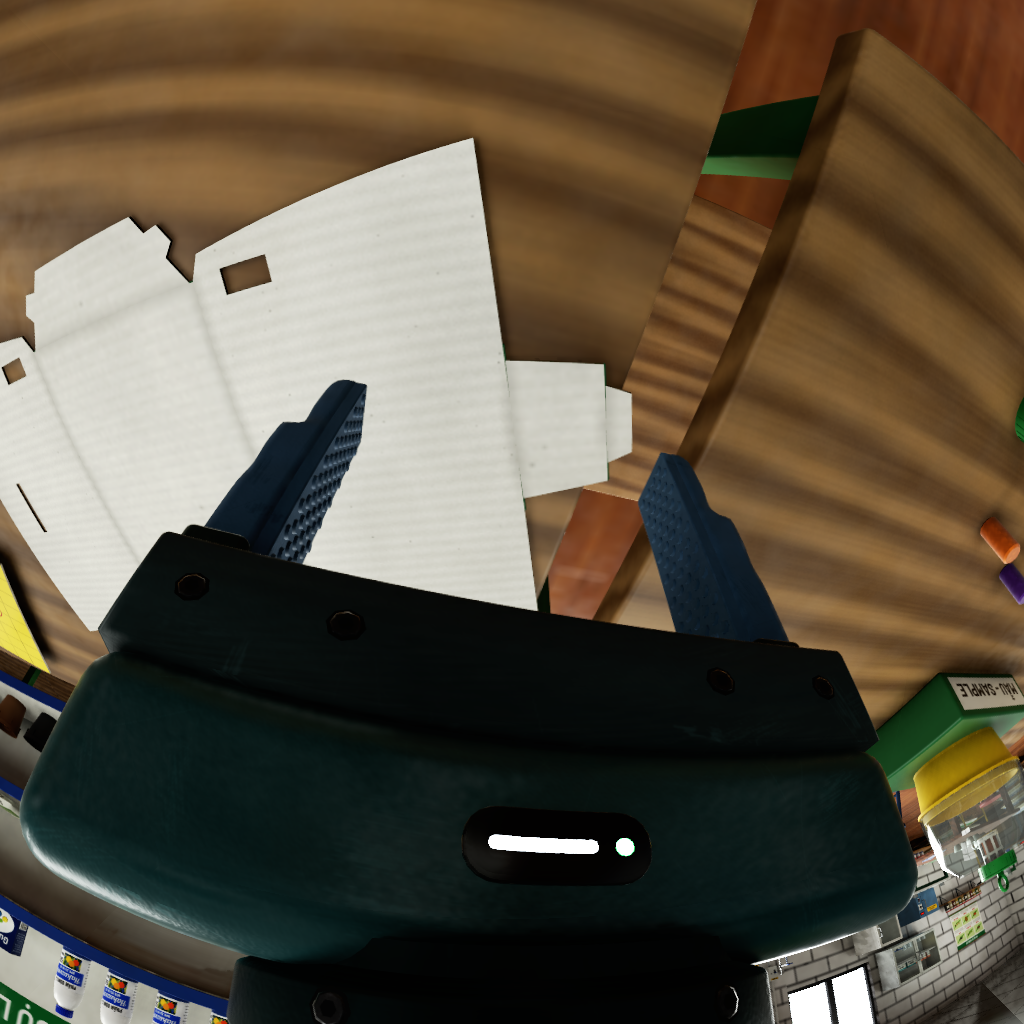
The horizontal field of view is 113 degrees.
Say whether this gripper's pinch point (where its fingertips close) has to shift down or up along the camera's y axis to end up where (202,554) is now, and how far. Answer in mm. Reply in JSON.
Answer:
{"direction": "down", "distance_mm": 25}

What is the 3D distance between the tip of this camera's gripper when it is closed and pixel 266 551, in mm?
86

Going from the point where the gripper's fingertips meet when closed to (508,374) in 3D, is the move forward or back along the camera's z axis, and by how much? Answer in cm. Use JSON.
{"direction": "forward", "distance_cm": 6.5}

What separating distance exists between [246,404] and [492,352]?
0.397 ft

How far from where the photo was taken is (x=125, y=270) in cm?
17.7

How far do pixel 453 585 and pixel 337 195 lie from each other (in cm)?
20.9

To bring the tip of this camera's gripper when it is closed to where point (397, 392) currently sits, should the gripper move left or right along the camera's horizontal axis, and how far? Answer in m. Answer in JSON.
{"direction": "left", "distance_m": 0.050}

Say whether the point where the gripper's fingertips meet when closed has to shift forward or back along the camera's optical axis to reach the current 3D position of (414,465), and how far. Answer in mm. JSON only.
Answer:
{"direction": "forward", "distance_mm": 93}

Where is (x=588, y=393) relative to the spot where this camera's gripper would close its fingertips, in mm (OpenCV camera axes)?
(34, -32, 70)

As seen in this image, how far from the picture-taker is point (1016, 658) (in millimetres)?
388

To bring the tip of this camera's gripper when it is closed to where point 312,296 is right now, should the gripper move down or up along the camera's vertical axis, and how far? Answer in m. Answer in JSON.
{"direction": "up", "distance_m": 0.071}

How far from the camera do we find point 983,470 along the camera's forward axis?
9.47 inches

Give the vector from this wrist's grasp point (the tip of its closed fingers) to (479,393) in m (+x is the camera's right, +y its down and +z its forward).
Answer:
(-0.014, -0.032, 0.071)

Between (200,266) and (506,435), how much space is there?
162mm

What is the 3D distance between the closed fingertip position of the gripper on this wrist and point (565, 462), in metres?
0.095

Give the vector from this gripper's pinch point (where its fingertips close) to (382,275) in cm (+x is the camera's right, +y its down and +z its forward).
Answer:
(-5.2, -7.6, 3.8)

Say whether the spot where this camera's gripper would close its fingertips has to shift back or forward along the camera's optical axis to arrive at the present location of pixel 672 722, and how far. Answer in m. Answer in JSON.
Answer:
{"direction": "back", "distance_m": 0.093}

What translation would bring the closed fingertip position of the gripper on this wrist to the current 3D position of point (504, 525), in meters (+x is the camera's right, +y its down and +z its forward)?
(-0.004, 0.027, 0.114)

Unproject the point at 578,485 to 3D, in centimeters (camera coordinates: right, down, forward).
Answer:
(3.2, -1.3, 25.1)

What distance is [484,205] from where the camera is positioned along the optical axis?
0.175 m
